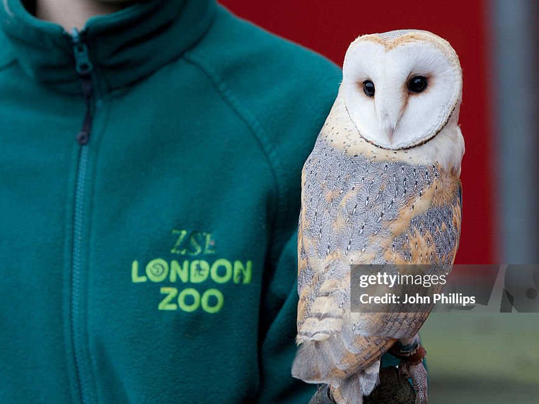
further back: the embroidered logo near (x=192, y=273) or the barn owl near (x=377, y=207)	the embroidered logo
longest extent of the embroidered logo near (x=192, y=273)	11.0 cm
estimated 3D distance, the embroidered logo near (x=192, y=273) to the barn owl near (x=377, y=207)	22.0 cm
